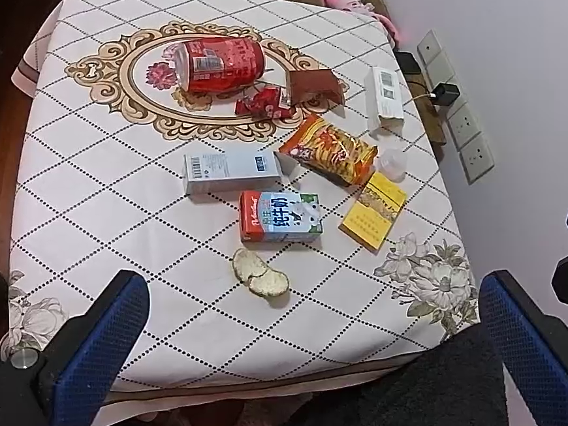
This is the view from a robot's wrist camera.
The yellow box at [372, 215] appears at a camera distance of 48.7 cm.
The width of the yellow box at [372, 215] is 5.4 cm.
